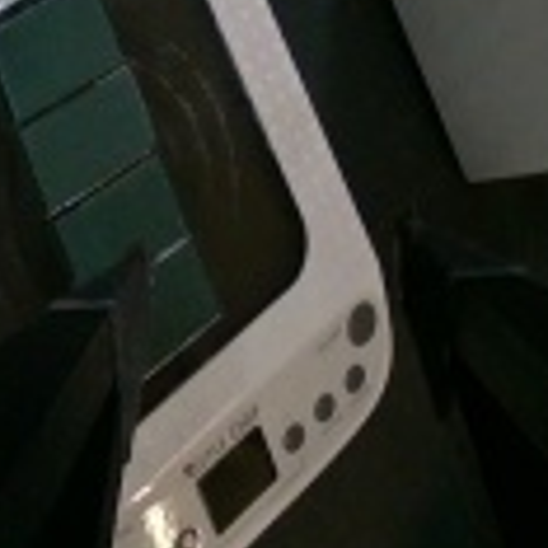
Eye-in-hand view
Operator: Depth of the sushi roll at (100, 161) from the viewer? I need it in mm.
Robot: ~207 millimeters
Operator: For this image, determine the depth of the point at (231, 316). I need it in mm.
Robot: ~263 millimeters
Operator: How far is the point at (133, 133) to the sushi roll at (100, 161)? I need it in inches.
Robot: ~0.4 inches
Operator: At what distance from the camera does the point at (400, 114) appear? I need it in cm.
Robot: ~31.1 centimeters
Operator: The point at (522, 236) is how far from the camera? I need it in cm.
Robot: ~33.9 centimeters
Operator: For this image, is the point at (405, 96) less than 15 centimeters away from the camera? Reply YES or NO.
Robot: NO
